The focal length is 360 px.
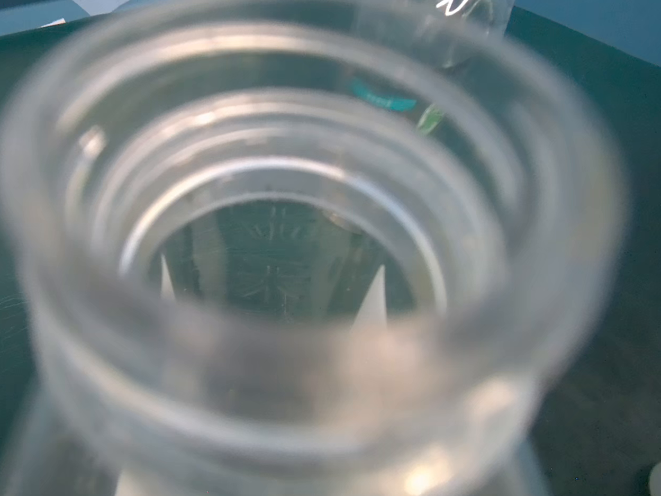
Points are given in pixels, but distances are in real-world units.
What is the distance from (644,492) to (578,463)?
2.7 cm

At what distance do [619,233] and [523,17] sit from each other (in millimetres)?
317

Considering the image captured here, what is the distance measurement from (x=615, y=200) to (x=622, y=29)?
318mm

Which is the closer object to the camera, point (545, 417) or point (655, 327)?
point (545, 417)

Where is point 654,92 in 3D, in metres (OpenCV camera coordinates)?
(0.297, -0.138, 0.415)

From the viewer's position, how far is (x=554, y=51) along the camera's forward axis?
1.425 feet

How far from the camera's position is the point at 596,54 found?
1.467 feet

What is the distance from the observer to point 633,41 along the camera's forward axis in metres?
0.501

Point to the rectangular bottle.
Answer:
[301,414]

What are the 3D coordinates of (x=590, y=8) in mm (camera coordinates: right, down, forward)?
(300, -269, 508)

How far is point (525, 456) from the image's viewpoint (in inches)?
6.94

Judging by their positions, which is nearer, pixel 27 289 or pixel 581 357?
pixel 27 289

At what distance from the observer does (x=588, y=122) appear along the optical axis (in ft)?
1.178

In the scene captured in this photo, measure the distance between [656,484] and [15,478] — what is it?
26.6 centimetres

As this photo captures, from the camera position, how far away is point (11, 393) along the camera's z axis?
0.133 metres

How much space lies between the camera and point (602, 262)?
0.856ft

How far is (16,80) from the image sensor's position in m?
0.246
